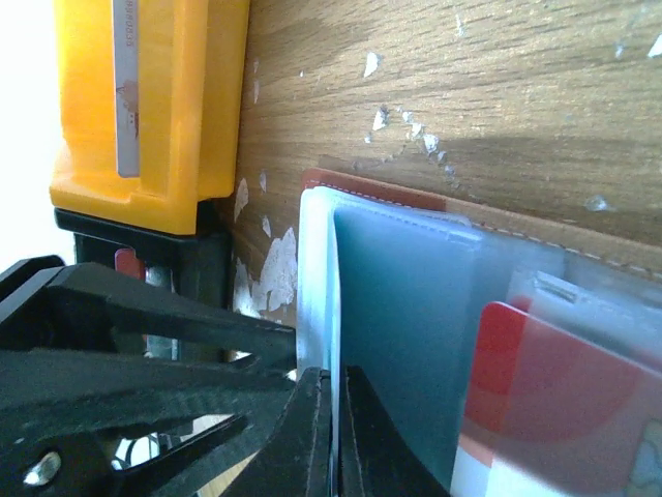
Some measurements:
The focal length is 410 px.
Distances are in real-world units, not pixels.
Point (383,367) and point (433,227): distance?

40 millimetres

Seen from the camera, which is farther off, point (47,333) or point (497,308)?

Point (47,333)

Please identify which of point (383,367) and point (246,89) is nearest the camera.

Point (383,367)

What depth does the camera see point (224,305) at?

229 millimetres

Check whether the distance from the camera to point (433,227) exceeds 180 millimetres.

Nope

